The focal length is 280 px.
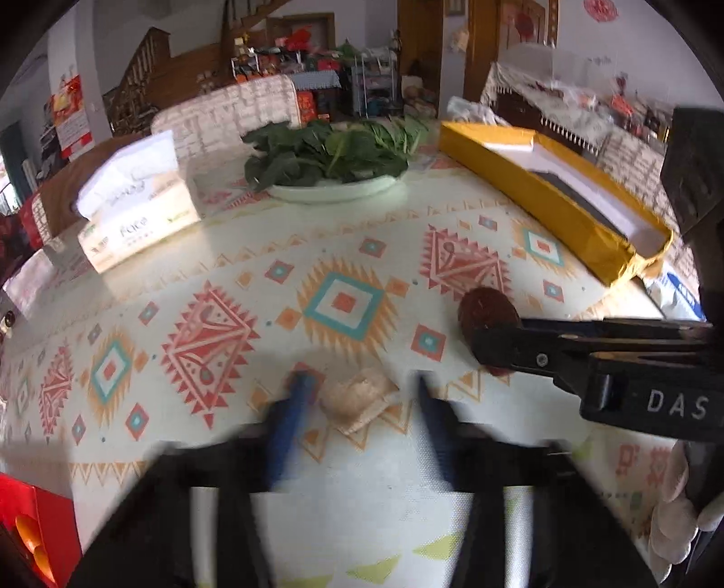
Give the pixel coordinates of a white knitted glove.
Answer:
[679, 520]

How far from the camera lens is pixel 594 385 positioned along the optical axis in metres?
0.054

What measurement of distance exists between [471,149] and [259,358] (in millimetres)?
322

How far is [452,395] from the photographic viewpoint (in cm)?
13.1

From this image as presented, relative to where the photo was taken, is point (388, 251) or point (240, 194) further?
point (240, 194)

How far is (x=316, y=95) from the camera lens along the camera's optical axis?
2.427m

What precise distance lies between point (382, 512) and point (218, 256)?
21.3 centimetres

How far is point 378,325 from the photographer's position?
160 millimetres

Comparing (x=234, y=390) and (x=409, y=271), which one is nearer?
(x=234, y=390)

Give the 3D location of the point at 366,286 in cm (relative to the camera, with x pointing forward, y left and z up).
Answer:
(18.0, -0.4, 1.2)

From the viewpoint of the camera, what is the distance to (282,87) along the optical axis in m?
0.558

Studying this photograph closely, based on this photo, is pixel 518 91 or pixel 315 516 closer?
pixel 315 516

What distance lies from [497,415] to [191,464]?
0.135 m

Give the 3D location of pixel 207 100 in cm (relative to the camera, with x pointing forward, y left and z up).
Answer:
(48.9, 39.6, 52.6)

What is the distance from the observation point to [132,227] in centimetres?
19.7

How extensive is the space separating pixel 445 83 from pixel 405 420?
320.1cm

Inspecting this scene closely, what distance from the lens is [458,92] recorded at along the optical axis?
6.516 feet

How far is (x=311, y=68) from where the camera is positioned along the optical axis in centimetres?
184.1
